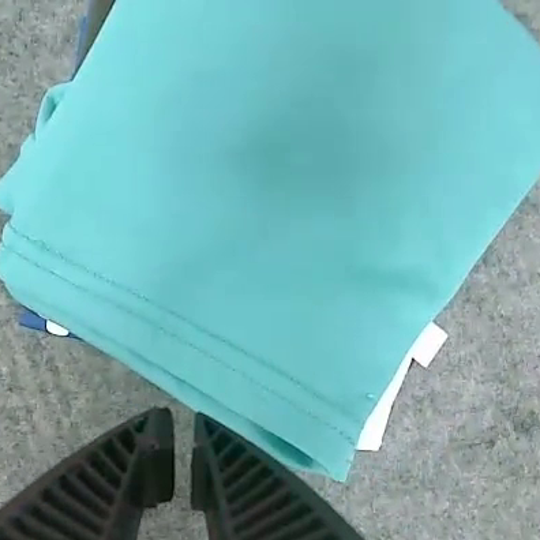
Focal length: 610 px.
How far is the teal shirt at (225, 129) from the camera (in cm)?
19.5
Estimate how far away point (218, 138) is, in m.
0.19
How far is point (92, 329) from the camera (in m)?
0.21
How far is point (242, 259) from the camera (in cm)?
19.8
